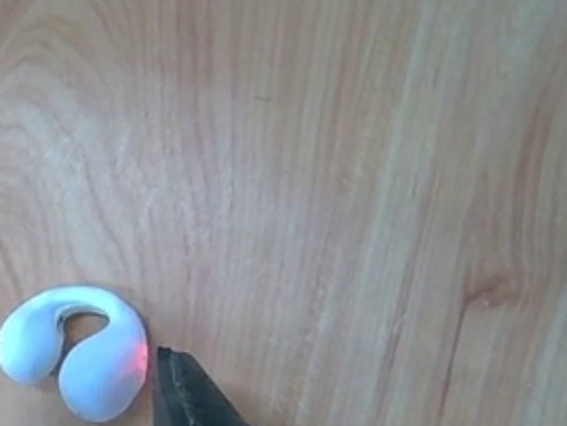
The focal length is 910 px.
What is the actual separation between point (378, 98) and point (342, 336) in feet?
0.14

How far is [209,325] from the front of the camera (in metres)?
0.17

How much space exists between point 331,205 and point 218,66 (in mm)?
34

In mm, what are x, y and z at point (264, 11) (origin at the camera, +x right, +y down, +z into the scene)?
(-4, -37, 175)

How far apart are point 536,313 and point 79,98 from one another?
91 mm

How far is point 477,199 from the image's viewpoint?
0.17 metres

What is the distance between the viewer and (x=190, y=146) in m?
0.17

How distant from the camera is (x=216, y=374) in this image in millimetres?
164

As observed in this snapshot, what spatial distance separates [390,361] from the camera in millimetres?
162

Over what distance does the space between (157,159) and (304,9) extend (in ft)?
0.13

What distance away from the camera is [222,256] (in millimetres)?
168

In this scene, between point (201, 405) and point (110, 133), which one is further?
point (110, 133)

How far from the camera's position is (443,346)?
161 mm

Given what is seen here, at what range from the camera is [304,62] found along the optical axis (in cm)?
17.2

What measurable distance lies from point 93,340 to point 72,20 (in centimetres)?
6.5

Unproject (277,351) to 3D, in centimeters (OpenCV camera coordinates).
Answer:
(-0.2, 2.5, 16.4)

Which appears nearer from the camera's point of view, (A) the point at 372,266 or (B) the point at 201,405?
(B) the point at 201,405

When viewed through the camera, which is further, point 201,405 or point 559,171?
point 559,171

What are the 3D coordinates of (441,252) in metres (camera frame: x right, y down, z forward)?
(0.026, 0.007, 0.164)

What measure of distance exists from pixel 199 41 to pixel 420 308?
0.210ft

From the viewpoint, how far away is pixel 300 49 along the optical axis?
173 millimetres
